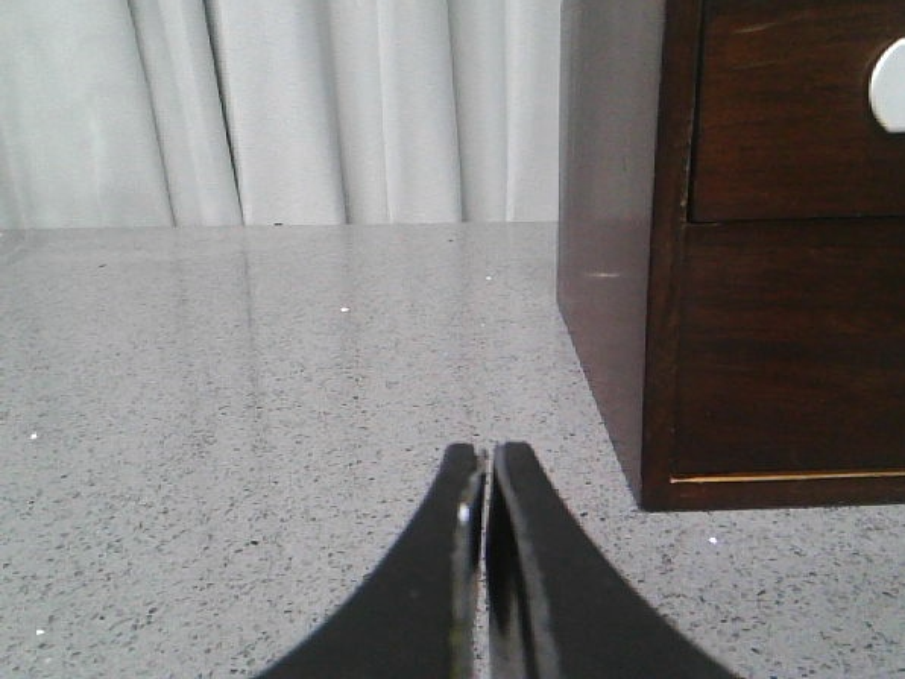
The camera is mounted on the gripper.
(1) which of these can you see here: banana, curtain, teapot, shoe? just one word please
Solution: curtain
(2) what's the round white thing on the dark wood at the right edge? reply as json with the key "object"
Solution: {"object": "knob"}
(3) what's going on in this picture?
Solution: a dark gripper reaches out over a speckled grey surface, with a dark brown wooden unit on the right and pale curtains at the back.
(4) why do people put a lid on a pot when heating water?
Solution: it keeps the heat in so the water boils faster.
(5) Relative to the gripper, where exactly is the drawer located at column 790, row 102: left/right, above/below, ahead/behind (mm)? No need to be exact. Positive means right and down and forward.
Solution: [103, -40, 157]
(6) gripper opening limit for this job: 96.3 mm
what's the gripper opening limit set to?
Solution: 96.3 mm
